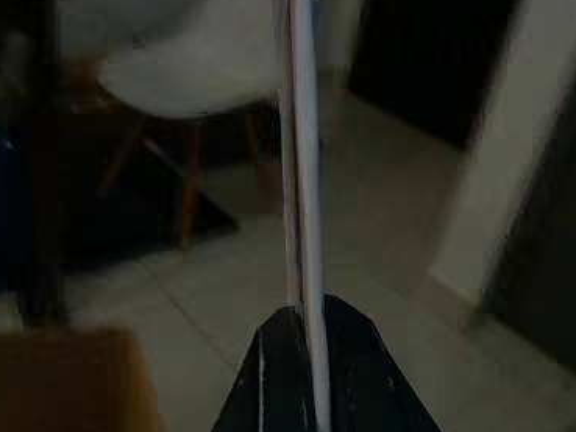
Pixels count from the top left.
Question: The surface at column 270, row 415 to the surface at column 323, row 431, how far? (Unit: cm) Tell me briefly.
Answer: Roughly 0.7 centimetres in a straight line.

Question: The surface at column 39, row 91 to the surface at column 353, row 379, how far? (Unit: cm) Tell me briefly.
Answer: Roughly 105.9 centimetres in a straight line.

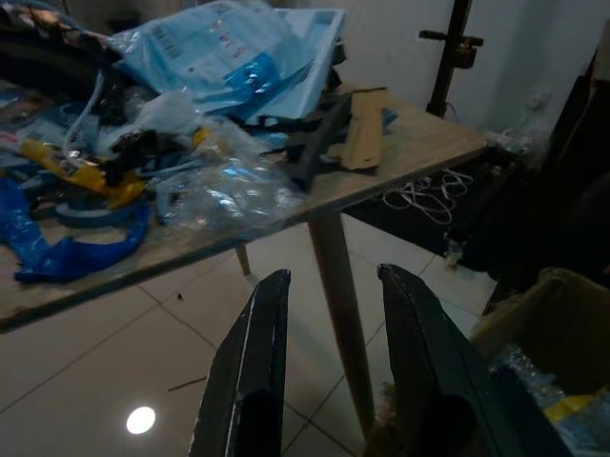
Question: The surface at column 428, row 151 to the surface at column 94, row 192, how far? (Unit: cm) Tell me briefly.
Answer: Roughly 31.6 centimetres in a straight line.

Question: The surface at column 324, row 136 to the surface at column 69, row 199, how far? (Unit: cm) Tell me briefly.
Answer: Roughly 22.1 centimetres in a straight line.

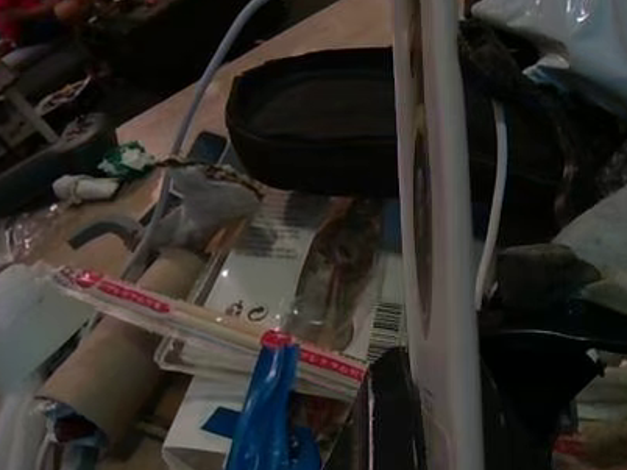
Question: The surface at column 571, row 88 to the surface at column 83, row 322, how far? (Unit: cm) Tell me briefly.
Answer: Roughly 25.5 centimetres in a straight line.

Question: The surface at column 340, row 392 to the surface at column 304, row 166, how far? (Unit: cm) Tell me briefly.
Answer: Roughly 9.5 centimetres in a straight line.

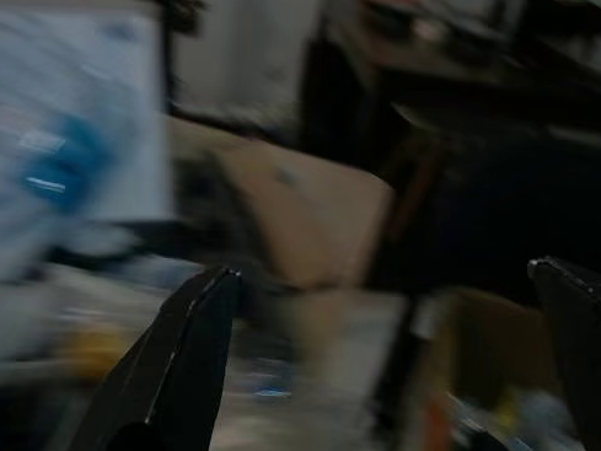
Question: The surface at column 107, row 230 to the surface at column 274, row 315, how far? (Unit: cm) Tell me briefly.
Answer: Roughly 11.1 centimetres in a straight line.

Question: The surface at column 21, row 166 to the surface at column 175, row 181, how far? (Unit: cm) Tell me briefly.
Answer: Roughly 8.9 centimetres in a straight line.

